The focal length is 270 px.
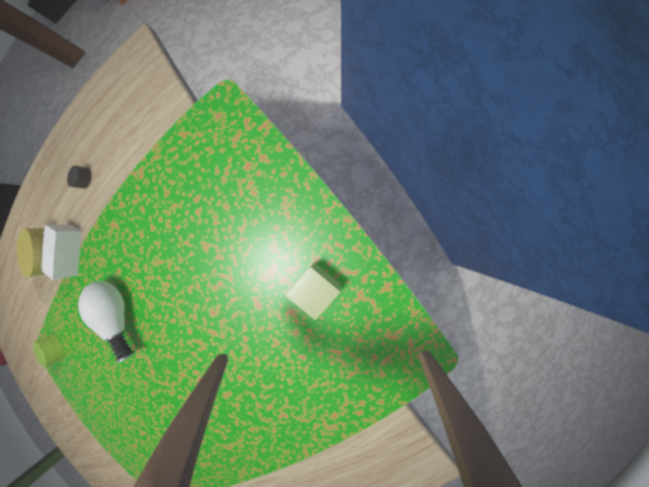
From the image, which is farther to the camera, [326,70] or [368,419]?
[326,70]

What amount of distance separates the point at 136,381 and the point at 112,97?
0.334 meters

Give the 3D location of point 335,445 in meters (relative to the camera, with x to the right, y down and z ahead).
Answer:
(0.011, 0.207, 0.224)

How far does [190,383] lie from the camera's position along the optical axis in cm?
22.8

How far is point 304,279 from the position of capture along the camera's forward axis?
0.188m

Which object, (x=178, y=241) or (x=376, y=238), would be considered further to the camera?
(x=376, y=238)

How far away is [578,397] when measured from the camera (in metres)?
0.927

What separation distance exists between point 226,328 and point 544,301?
1292mm

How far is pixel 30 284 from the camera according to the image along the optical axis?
0.241m

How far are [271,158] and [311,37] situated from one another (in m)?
1.062

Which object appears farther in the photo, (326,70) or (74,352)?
(326,70)

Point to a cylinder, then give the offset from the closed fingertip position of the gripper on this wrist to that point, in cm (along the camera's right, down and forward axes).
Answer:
(79, 177), offset (-26.6, -13.4, 6.9)

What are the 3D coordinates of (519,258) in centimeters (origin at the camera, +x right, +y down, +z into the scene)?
(39.8, 3.0, 45.4)

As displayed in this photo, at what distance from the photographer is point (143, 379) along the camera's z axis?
0.762 feet

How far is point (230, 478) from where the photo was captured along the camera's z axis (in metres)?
0.235

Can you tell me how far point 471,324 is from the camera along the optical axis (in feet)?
3.097

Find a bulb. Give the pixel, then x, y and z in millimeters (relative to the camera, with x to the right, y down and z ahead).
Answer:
(105,316), at (-203, 67, 188)

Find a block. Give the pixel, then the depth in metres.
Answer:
(314,291), 0.188 metres

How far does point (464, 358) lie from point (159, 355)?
110.6 centimetres

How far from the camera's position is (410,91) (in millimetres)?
458
